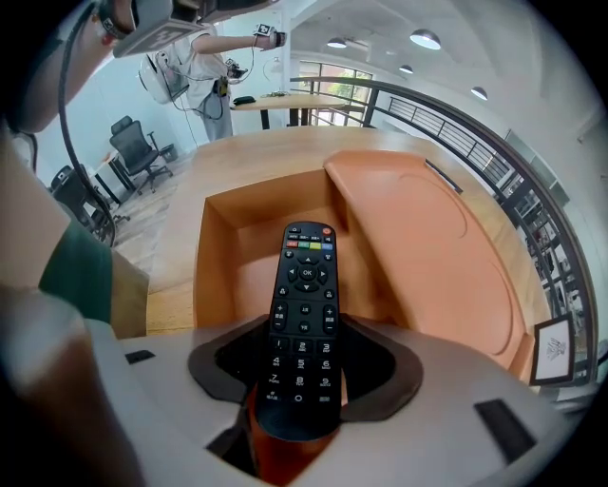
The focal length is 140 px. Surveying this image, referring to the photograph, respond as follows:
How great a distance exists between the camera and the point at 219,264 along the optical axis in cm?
11.5

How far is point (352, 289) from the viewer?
0.127 m

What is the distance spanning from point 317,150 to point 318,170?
19.8cm

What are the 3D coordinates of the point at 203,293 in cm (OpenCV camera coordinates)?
(-6.8, 3.4, 8.4)

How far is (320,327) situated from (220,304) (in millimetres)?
78

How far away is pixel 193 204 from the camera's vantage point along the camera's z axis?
0.609 feet

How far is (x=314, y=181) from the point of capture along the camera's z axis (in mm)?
133

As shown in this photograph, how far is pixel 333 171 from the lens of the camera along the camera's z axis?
11.5cm

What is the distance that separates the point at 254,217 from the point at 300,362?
0.454 ft

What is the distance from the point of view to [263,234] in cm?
15.4

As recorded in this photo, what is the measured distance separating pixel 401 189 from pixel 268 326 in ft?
0.505

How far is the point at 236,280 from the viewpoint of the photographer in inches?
5.11

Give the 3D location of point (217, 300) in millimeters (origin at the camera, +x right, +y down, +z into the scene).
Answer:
(-66, 43, 97)

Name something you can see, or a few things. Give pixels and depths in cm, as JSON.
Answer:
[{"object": "terracotta rectangular container", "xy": [224, 224], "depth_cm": 14.1}, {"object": "slim black button-covered remote control", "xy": [304, 324], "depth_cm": 8.7}]

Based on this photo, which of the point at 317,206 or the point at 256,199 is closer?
the point at 256,199

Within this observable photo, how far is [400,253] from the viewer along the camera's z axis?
0.268 feet

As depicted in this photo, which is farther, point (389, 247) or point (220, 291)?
point (220, 291)

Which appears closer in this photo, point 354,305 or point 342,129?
point 354,305
